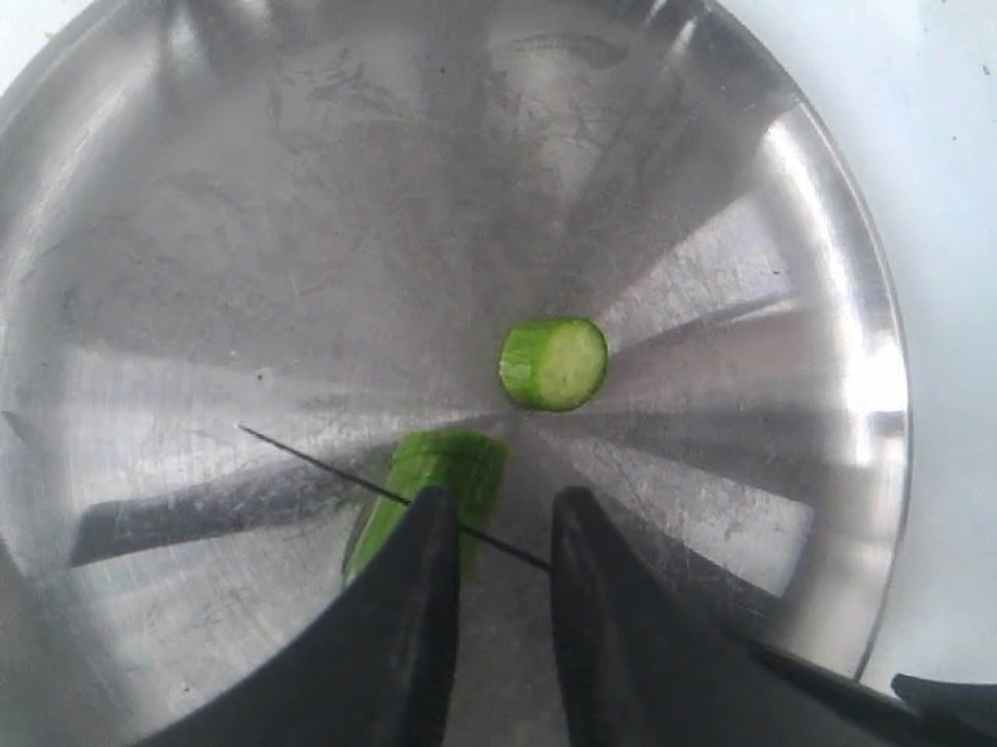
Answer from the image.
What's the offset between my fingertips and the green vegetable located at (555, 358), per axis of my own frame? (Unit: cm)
1.2 to the right, 0.6 up, 6.2 forward
